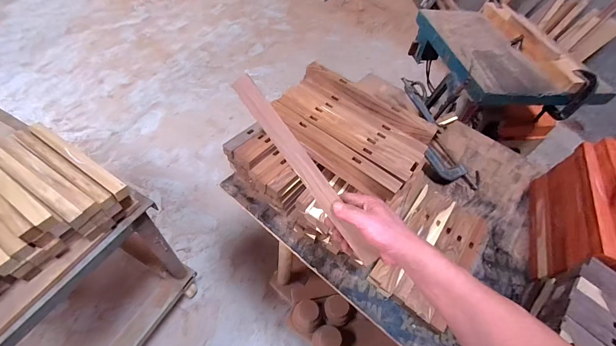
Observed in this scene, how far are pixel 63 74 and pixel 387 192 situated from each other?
2.478 meters

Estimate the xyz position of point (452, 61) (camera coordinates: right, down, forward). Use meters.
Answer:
(0.572, -0.441, 1.151)

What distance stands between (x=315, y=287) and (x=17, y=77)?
96.05 inches

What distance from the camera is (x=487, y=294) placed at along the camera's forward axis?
32.6cm

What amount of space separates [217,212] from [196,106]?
33.57 inches

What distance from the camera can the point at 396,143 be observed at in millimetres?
602

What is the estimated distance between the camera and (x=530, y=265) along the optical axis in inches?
28.26

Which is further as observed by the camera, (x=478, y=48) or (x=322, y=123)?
(x=478, y=48)

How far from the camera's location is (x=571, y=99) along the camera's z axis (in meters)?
1.062

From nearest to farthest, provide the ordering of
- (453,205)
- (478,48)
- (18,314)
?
(18,314)
(453,205)
(478,48)

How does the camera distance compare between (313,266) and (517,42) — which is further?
(517,42)

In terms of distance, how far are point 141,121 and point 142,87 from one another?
1.107 feet

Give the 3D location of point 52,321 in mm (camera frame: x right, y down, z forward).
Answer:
(-977, 569, 1113)

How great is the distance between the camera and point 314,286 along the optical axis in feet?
3.614

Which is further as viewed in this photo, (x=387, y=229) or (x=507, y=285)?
(x=507, y=285)

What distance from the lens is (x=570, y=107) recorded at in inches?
42.64

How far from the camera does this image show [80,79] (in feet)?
6.606

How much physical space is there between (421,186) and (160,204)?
130.4 cm

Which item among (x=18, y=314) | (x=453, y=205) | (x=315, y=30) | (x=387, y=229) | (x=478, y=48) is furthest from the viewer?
(x=315, y=30)

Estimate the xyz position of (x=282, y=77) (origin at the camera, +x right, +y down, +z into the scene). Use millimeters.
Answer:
(-196, -743, 2261)

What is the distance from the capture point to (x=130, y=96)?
6.396 ft

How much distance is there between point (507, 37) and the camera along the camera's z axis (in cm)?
125.7

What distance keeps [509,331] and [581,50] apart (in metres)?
2.531
